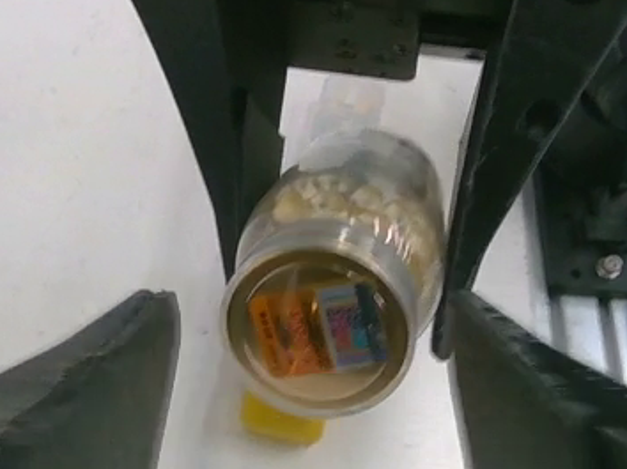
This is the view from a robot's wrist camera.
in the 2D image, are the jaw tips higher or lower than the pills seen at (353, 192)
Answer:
Lower
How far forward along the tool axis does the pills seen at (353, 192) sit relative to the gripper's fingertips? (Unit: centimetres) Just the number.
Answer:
2.3
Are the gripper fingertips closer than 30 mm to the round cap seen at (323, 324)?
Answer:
Yes
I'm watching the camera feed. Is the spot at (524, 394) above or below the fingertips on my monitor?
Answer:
Below
